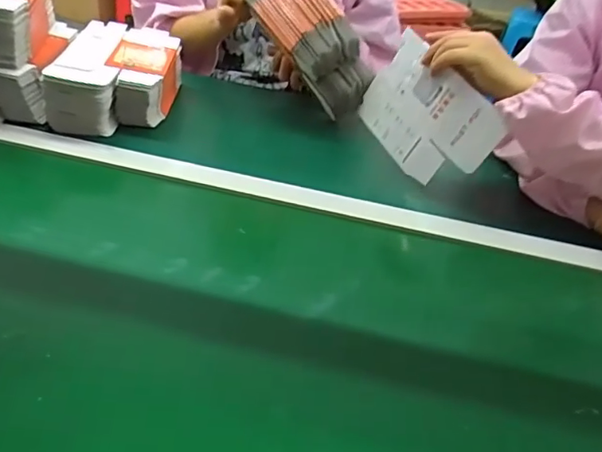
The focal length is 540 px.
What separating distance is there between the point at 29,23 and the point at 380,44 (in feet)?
2.141

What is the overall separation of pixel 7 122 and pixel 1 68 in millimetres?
76

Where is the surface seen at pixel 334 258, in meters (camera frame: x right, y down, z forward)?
(0.055, 0.054, 0.888)

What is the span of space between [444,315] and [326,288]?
28.2cm

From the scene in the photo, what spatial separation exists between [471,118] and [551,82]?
0.100 m

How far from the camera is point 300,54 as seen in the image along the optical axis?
0.765m

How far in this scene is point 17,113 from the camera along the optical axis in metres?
0.754

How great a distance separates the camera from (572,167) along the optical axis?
65.5 centimetres

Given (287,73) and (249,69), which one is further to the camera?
(249,69)

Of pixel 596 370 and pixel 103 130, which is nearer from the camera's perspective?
pixel 596 370

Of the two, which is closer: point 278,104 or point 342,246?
point 342,246

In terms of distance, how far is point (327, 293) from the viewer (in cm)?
53.7

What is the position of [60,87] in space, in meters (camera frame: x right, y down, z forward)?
(-0.315, -0.181, 0.700)

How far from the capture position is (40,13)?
2.498 ft

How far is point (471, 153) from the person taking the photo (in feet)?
2.215

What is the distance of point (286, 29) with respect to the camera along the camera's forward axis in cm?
77.1

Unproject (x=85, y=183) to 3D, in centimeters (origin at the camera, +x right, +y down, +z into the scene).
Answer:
(-33.4, -6.6, 83.1)

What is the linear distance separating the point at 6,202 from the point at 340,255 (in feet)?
1.663

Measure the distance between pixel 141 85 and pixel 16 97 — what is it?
0.564 ft

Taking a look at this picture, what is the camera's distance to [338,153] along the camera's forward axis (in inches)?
34.36

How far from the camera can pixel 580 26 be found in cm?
82.6

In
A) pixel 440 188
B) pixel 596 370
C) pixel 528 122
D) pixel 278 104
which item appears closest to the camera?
pixel 596 370

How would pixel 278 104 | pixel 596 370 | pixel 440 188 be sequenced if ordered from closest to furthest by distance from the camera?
pixel 596 370 < pixel 440 188 < pixel 278 104
